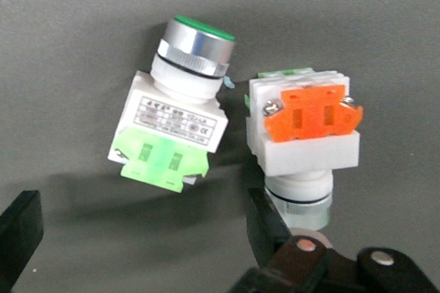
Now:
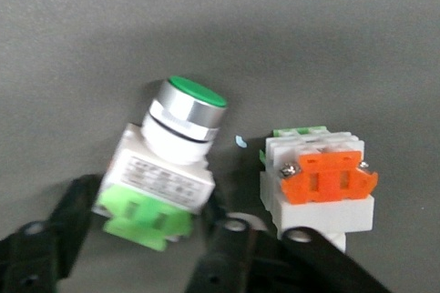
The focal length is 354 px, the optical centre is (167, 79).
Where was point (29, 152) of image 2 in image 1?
[10, 96]
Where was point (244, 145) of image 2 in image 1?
[231, 85]
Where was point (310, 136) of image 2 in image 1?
[295, 76]
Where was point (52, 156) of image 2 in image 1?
[33, 101]
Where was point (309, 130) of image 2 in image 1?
[294, 71]
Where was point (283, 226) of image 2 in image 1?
[268, 165]
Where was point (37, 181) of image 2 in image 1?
[20, 126]
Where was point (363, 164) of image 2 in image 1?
[347, 99]
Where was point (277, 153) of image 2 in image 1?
[260, 92]
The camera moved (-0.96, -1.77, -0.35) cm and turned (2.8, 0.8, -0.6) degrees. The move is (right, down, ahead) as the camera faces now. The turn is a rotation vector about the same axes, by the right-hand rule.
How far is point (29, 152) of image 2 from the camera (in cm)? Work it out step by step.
Match in image 1: (10, 96)
Lens distortion: small
Without the rotation = (10, 96) rotated by (-2.8, -0.8, 0.6) degrees = (3, 112)
Shift in y = 112 - 152 = -40 px
Pixels from centre = 112 - 79 = 33 px
Depth = (focal length × move down - pixels from centre × move ahead) / shift = (354 × (-1.77) - 33 × (-0.35)) / (-40) = (-626.58 - (-11.55)) / (-40) = -615.03 / (-40) = 15.4 cm
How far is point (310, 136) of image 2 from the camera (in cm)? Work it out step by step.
Match in image 1: (295, 76)
Lens distortion: small
Without the rotation = (295, 76) rotated by (-2.8, -0.8, 0.6) degrees = (289, 95)
Shift in y = 95 - 136 = -41 px
Pixels from centre = 95 - 79 = 16 px
Depth = (focal length × move down - pixels from centre × move ahead) / shift = (354 × (-1.77) - 16 × (-0.35)) / (-41) = (-626.58 - (-5.6)) / (-41) = -620.98 / (-41) = 15.1 cm
